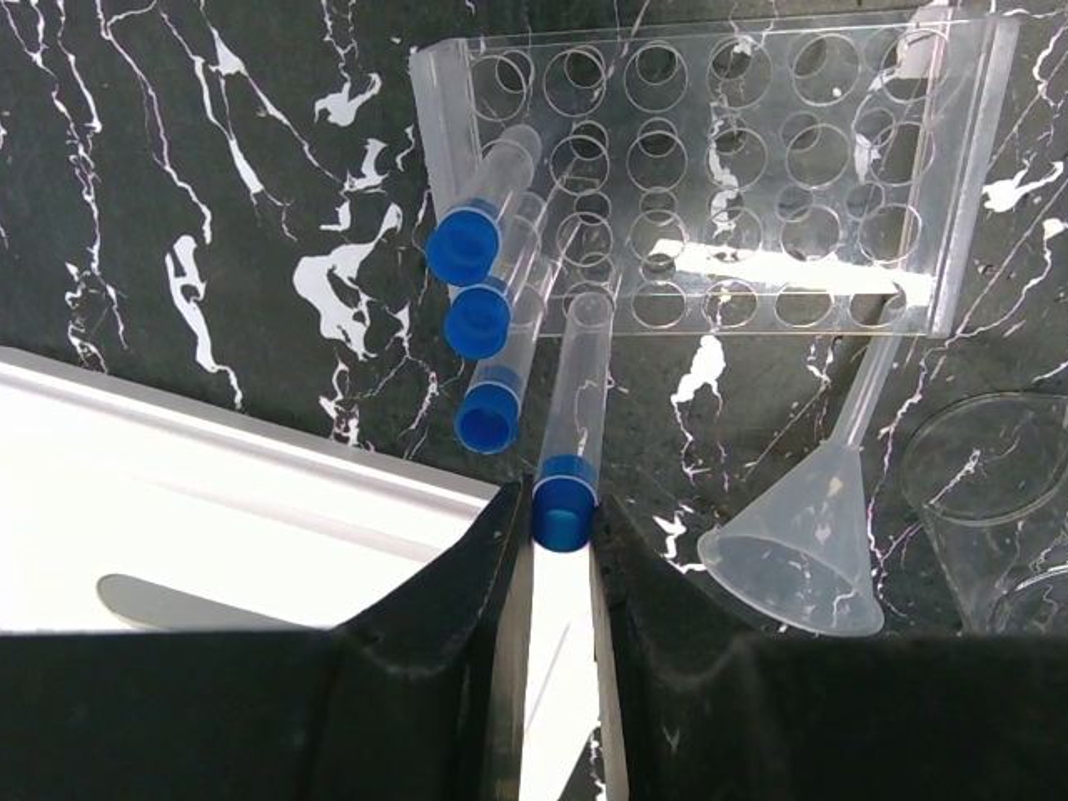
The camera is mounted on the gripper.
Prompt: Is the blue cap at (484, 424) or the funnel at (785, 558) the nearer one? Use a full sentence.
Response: Measured from the camera, the closer of the blue cap at (484, 424) and the funnel at (785, 558) is the blue cap.

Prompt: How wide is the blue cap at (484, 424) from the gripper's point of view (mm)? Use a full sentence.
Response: The width of the blue cap at (484, 424) is 13 millimeters.

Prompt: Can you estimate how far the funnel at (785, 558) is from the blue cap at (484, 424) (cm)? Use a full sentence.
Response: The estimated distance from the funnel at (785, 558) to the blue cap at (484, 424) is 14.8 centimeters.

